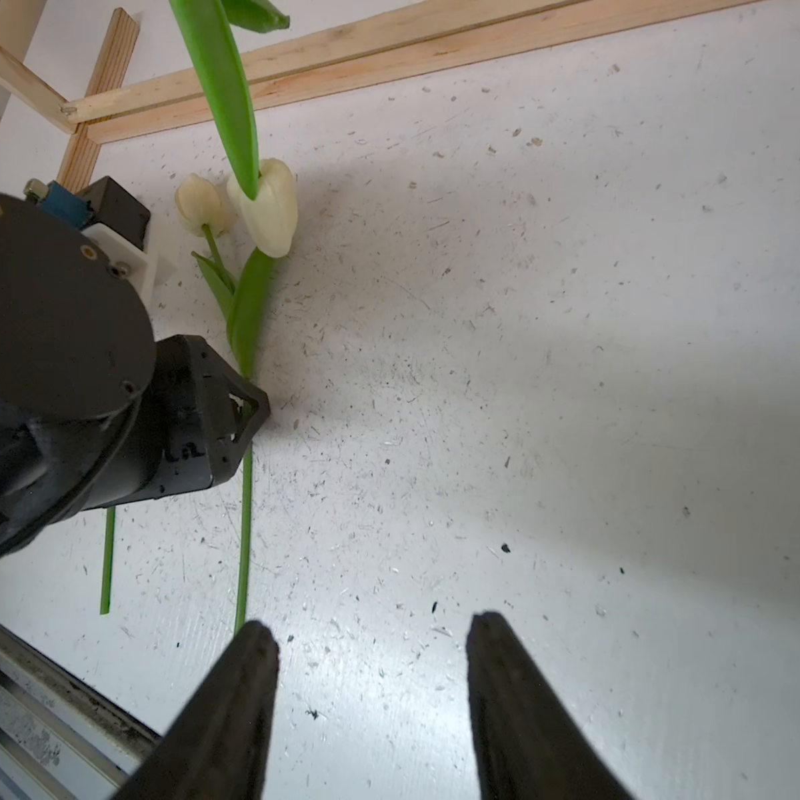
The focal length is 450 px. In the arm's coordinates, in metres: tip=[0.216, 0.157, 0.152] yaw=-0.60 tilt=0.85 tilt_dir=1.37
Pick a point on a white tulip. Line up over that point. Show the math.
White tulip: pixel (199, 204)
Where the gripper would land: (483, 585)
Gap right in the image ≈ -0.192 m
Gap up in the image ≈ 0.250 m
Image right, in the arm's axes = (cos(yaw), sin(yaw)) = (cos(-0.60), sin(-0.60)) = (0.825, -0.565)
Image up, in the arm's axes = (-sin(yaw), cos(yaw)) = (0.565, 0.825)
Move = gap right * image right + gap up * image up = -0.192 * (0.825, -0.565) + 0.250 * (0.565, 0.825) = (-0.017, 0.315) m
New position = tip + move = (0.216, 0.157) + (-0.017, 0.315) = (0.199, 0.472) m
Length of the move = sqrt((-0.017)^2 + 0.315^2) = 0.315 m
Lined up already (within 0.02 m)? 0.315 >= 0.02, so no
